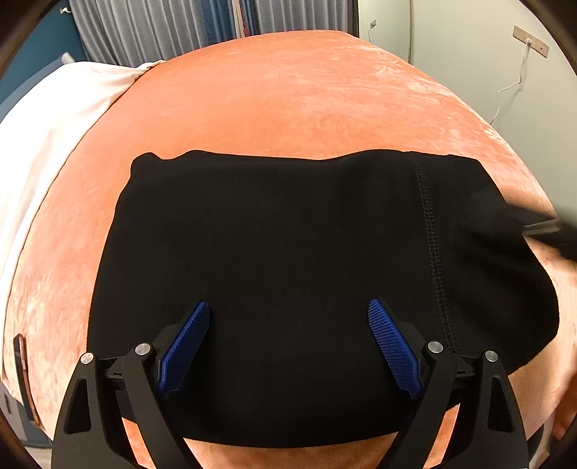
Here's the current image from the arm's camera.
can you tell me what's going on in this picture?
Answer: a two-fingered gripper is held over a folded black piece of clothing lying on an orange bed cover.
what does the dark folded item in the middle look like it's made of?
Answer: soft black fabric
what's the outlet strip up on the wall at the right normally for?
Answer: it's for plugging in electrical devices so they get power.
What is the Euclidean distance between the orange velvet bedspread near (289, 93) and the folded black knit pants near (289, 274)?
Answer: I get 27.6 centimetres.
